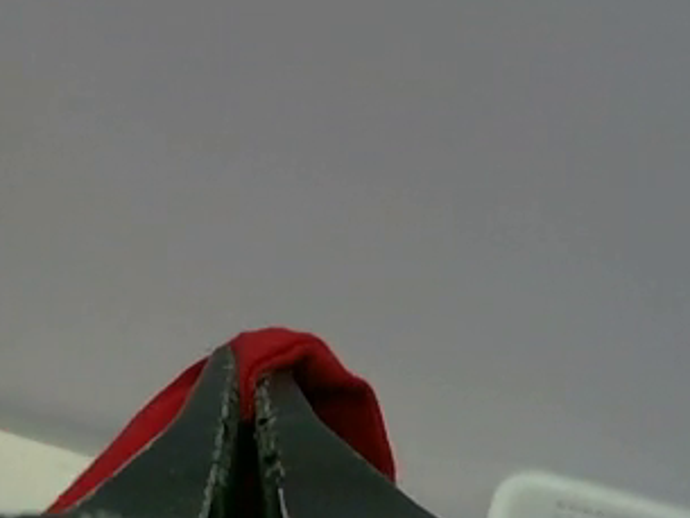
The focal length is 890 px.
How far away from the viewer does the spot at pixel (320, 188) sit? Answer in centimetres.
Roughly 63.8cm from the viewpoint.

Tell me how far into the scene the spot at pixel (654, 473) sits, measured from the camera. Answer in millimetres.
Roughly 722mm.

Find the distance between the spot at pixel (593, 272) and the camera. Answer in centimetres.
Somewhere near 62.5cm.

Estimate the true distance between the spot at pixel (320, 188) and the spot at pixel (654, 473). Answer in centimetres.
Around 34.9cm, point to point.

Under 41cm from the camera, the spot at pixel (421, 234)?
No

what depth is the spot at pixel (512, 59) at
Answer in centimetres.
Maybe 54.9cm.

